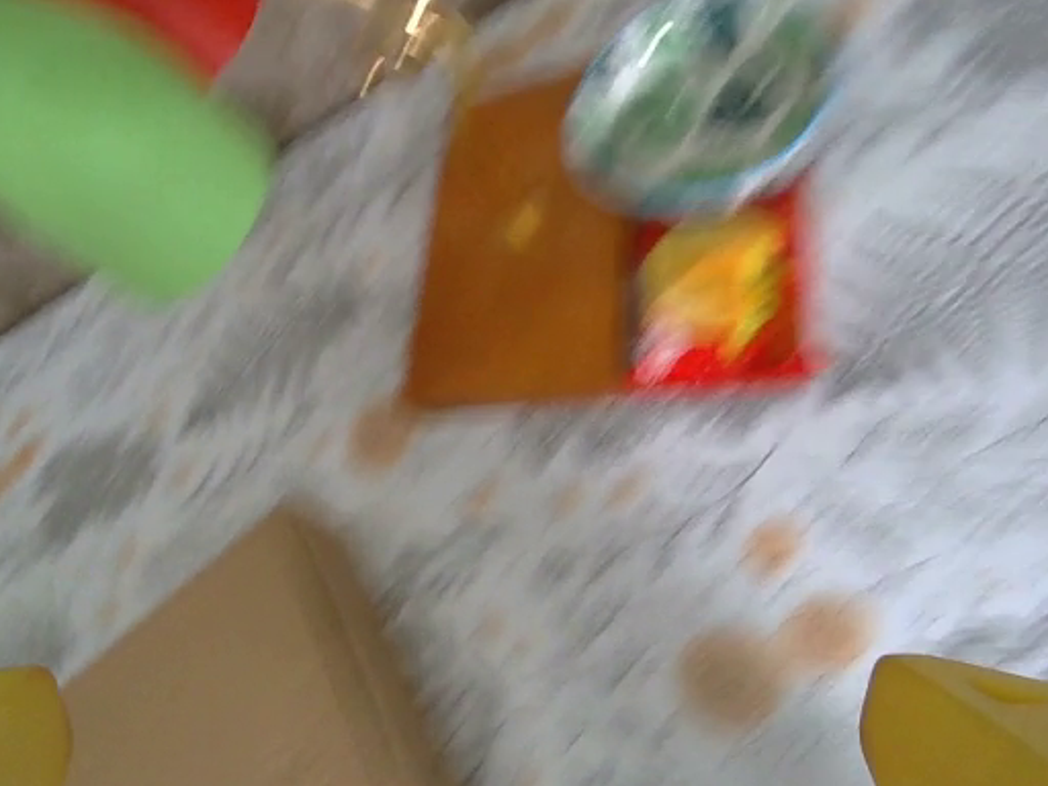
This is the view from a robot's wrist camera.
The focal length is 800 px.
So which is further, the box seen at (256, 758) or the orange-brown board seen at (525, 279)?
orange-brown board
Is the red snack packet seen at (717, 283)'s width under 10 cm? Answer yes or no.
yes
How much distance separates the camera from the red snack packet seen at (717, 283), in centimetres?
35.9
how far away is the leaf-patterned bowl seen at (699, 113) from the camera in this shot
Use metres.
0.410
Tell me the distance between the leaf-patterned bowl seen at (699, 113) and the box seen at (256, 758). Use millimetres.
374
